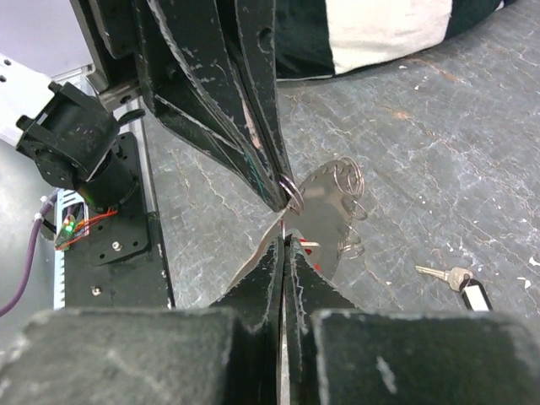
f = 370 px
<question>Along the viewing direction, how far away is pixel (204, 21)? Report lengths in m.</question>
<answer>Estimated at 0.120 metres.</answer>
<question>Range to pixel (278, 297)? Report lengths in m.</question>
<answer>Looks like 0.089 metres.</answer>
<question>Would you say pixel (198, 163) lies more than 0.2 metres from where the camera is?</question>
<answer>Yes</answer>
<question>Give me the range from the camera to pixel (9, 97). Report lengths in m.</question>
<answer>Looks like 0.337 metres.</answer>
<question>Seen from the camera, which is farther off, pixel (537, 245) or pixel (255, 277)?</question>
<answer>Farther: pixel (537, 245)</answer>
